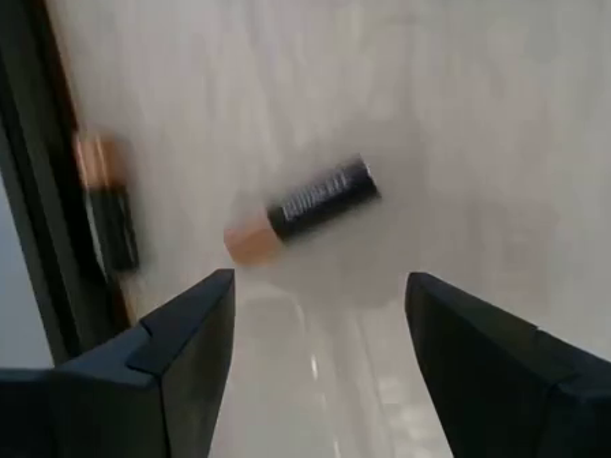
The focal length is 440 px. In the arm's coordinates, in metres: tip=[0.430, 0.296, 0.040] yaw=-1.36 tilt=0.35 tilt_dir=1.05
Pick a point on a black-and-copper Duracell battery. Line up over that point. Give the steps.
Black-and-copper Duracell battery: pixel (341, 190)
Where the gripper would land: (331, 263)
Offset right in the image ≈ 0.004 m
Offset up in the image ≈ 0.025 m
Image right, in the arm's axes = (cos(yaw), sin(yaw)) = (cos(-1.36), sin(-1.36)) = (0.209, -0.978)
Image up, in the arm's axes = (-sin(yaw), cos(yaw)) = (0.978, 0.209)
Move = offset right · image right + offset up · image up = 0.004 · (0.209, -0.978) + 0.025 · (0.978, 0.209) = (0.025, 0.001) m
New position = tip + move = (0.430, 0.296) + (0.025, 0.001) = (0.455, 0.297) m
Length of the move = √(0.025² + 0.001²) = 0.025 m
Lined up already (within 0.02 m)? 0.025 ≥ 0.02, so no
